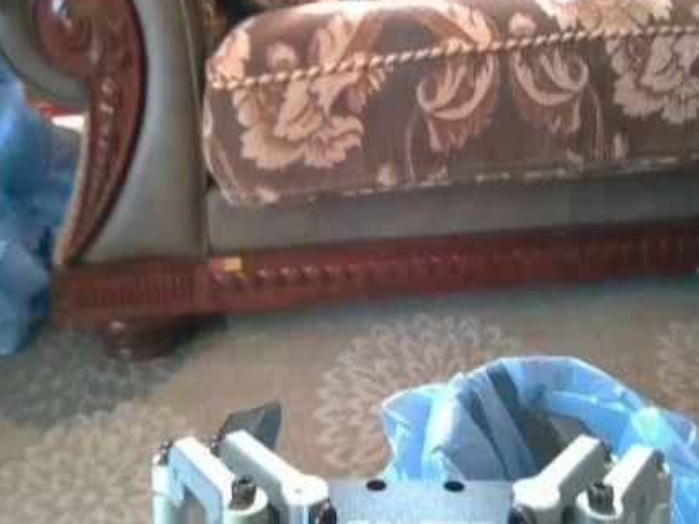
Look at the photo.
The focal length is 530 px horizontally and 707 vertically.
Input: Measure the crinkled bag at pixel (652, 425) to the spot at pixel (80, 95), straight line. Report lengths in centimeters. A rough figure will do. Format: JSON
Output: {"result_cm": 85}
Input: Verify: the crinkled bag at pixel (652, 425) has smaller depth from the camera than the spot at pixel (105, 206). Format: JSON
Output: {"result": true}
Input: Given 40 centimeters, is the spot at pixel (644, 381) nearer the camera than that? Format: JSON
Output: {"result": false}
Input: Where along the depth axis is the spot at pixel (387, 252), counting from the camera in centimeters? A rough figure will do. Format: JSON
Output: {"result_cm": 98}
